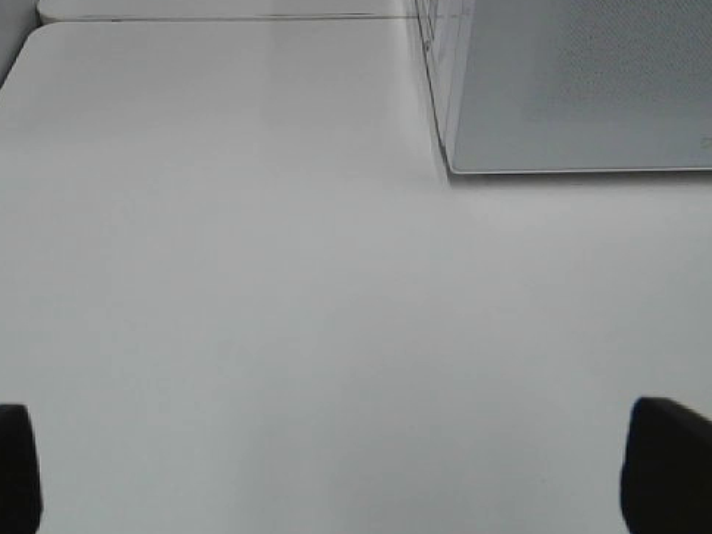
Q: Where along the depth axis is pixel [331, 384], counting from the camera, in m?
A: 0.398
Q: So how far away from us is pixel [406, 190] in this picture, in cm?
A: 50.6
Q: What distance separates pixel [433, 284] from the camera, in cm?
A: 44.7
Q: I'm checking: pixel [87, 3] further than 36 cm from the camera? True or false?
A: true
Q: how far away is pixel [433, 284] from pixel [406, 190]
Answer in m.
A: 0.087
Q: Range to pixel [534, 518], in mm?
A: 347
